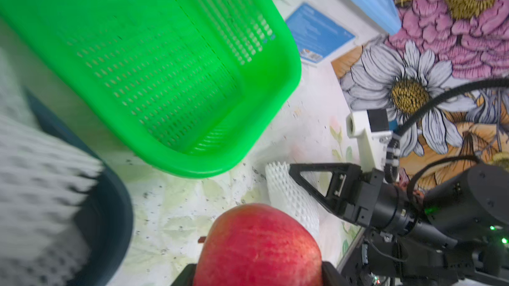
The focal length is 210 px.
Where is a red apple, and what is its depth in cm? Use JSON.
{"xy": [257, 285], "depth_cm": 7.0}
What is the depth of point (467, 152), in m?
0.532
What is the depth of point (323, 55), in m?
0.475
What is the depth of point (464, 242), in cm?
24.9
